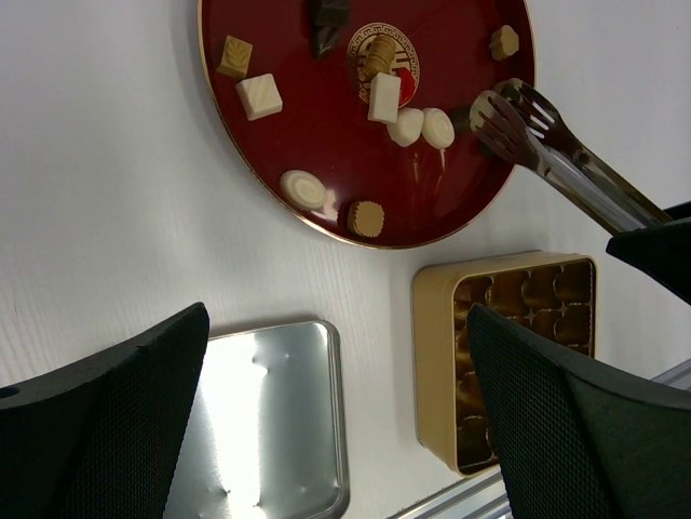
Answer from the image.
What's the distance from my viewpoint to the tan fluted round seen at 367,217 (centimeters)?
About 33.8 cm from the camera.

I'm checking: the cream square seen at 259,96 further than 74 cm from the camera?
no

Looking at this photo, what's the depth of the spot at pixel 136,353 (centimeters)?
9.9 cm.

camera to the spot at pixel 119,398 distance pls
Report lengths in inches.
3.5 in from the camera.

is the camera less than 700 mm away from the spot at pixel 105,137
yes

